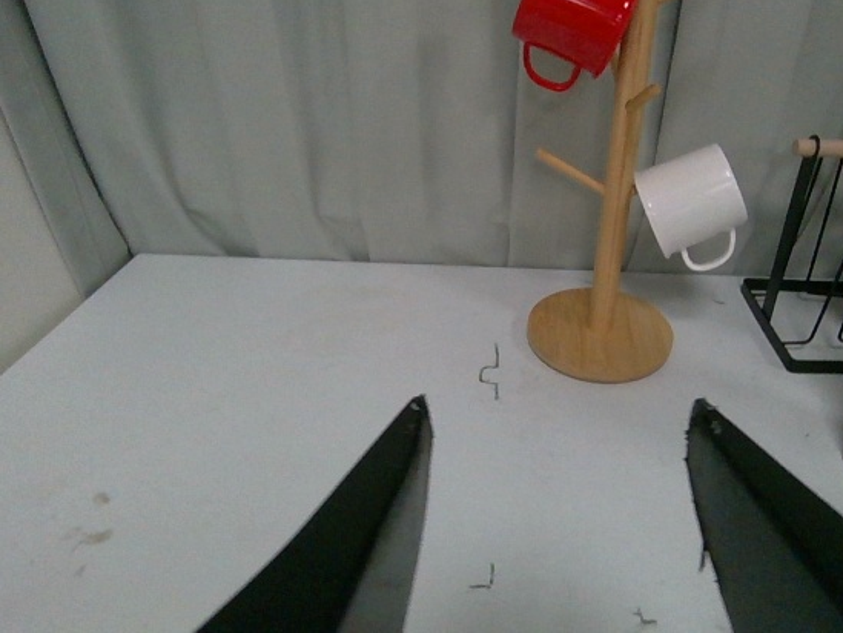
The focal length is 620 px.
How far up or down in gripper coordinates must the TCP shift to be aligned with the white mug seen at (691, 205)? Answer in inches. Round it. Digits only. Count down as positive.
+4
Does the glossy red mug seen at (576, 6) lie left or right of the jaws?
right
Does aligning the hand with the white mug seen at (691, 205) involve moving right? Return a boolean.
true
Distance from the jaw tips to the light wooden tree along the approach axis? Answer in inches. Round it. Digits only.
14
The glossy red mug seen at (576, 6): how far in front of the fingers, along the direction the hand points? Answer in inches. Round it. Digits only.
13
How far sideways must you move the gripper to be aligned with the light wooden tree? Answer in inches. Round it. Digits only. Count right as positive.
+3
